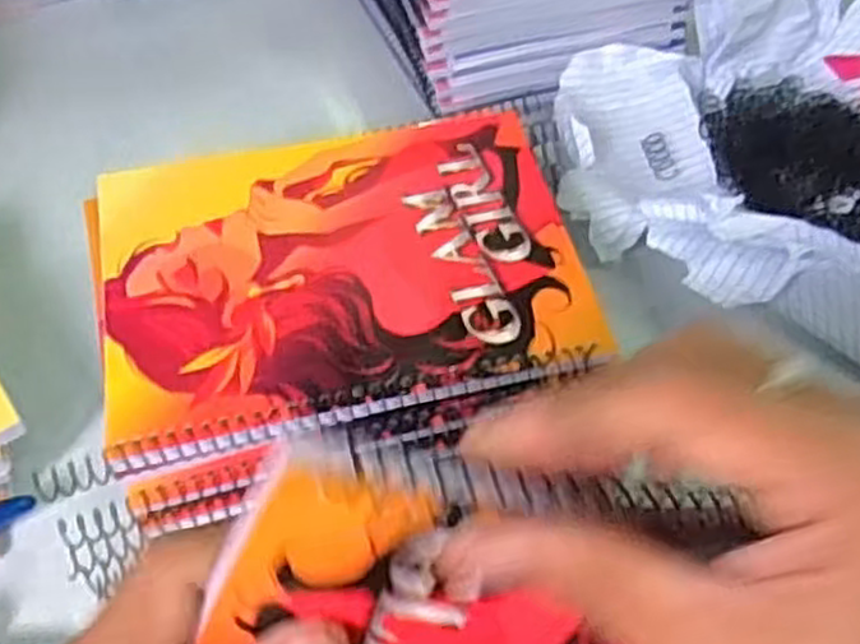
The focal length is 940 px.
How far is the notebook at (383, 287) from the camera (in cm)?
39.7
